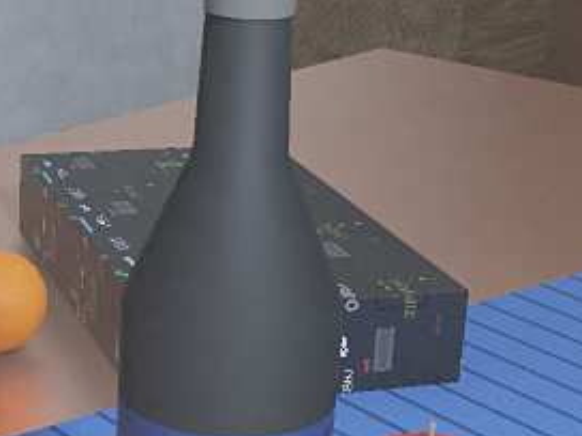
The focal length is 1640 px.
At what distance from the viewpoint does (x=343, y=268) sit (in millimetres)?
972

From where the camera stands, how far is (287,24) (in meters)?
0.524

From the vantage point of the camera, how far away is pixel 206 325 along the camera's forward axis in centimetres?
52.4

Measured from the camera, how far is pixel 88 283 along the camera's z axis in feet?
3.270

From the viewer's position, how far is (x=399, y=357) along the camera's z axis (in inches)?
37.33

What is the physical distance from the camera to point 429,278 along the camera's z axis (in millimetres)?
964
